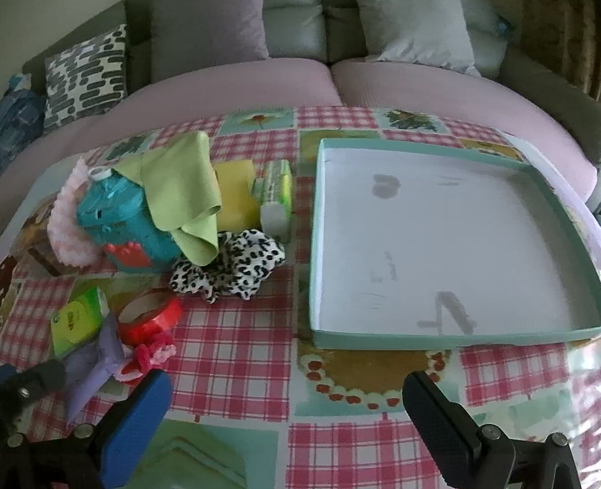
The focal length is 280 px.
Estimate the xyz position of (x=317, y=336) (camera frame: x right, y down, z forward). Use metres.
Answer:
(0.011, 0.056, 0.166)

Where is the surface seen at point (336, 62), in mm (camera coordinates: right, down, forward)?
(137, -664, 868)

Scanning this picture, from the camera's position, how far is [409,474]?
118 mm

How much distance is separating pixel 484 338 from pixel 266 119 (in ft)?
1.36

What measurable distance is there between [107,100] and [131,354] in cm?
106.6

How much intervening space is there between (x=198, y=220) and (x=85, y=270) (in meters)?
0.19

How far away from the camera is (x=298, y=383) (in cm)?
16.8

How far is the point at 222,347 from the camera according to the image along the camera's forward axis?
18.9 cm

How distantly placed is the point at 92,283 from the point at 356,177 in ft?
1.00

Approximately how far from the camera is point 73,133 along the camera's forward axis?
66.5 cm

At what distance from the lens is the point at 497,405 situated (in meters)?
0.14

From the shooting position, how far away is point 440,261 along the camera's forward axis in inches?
8.75

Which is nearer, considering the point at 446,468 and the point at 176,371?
the point at 446,468

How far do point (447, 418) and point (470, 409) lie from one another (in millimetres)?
120

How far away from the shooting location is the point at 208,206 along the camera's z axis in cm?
17.2

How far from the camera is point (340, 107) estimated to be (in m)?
0.45

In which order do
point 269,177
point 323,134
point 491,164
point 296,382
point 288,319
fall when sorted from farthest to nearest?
point 323,134 > point 491,164 > point 269,177 > point 288,319 > point 296,382

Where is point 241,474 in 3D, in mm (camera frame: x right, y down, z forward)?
(-34, 135, 125)

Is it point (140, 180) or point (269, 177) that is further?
point (269, 177)

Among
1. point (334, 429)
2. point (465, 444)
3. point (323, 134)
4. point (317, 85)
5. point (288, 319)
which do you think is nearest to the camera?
point (465, 444)

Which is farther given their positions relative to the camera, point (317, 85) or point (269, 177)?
point (317, 85)

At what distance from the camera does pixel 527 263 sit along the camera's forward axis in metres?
0.21

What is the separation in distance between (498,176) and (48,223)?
1.779ft
